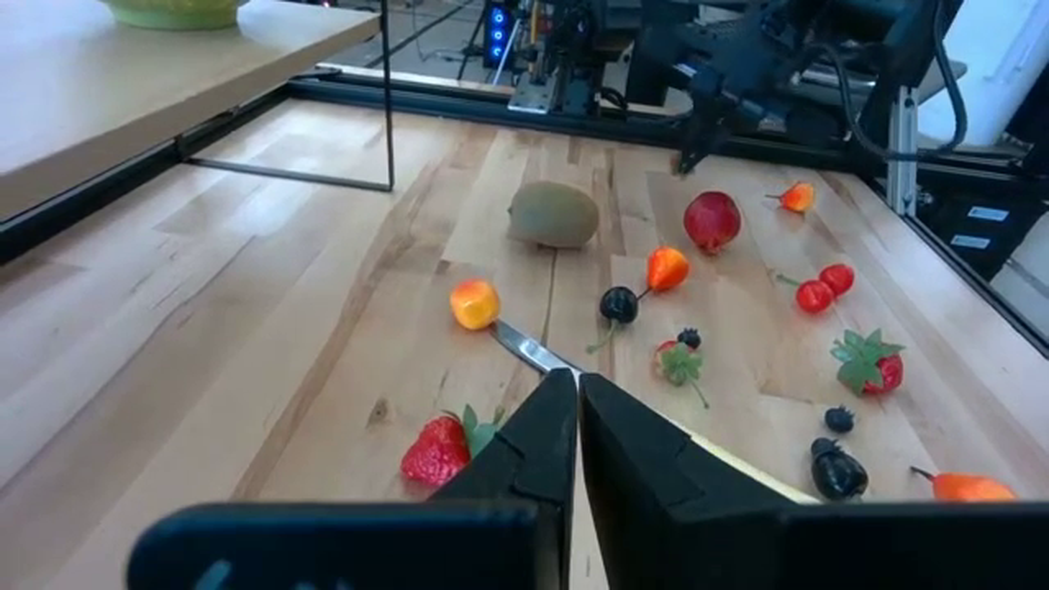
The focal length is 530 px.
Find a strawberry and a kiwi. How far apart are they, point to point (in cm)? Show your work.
Strawberry: pixel (872, 361), depth ≈ 32.2 cm
Kiwi: pixel (551, 212), depth ≈ 41.5 cm
Difference across the image ≈ 22.0 cm
Depth difference = 41.5 - 32.2 = 9.3 cm
Distance = √(difference across the image² + depth difference²) = √(22.0² + 9.3²) = 23.9 cm
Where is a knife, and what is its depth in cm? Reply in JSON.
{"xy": [530, 351], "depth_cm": 32.6}
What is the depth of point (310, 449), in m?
0.257
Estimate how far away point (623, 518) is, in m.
0.075
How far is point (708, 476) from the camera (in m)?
0.064
